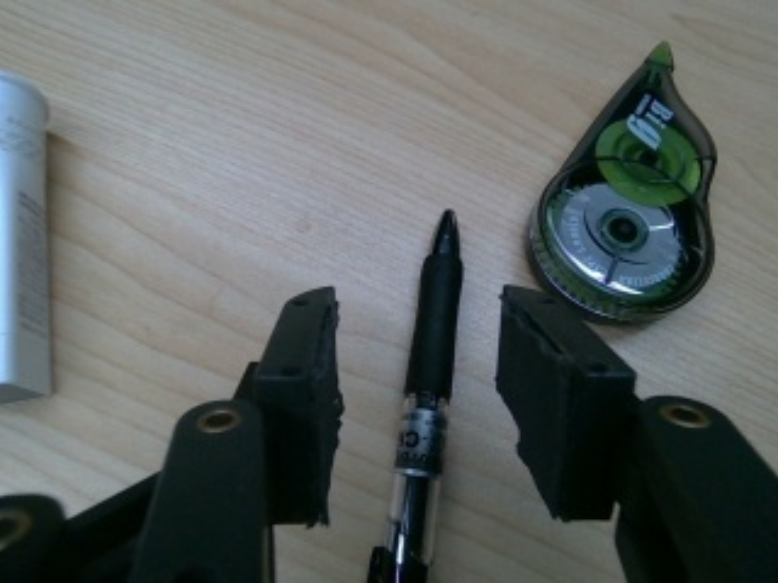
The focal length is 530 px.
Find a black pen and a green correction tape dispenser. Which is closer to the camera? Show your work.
Black pen: pixel (402, 559), depth: about 11.6 cm
Green correction tape dispenser: pixel (618, 234), depth: about 14.2 cm
Compare the depths: 11.6 < 14.2
Closer to the camera: black pen
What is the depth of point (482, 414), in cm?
13.7
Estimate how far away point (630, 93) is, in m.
0.164
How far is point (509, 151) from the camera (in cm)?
16.8
